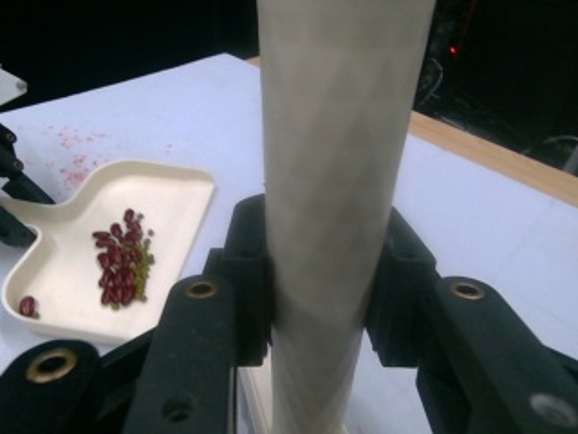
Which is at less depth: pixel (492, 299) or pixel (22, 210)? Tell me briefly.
Pixel (492, 299) is nearer the lens.
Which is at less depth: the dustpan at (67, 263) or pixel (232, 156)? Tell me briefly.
The dustpan at (67, 263) is nearer the lens.
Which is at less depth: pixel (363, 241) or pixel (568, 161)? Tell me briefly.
Pixel (363, 241) is nearer the lens.
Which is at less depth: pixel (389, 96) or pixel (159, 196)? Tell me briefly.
Pixel (389, 96) is nearer the lens.
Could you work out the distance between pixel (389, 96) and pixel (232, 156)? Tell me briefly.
About 365 millimeters apart.
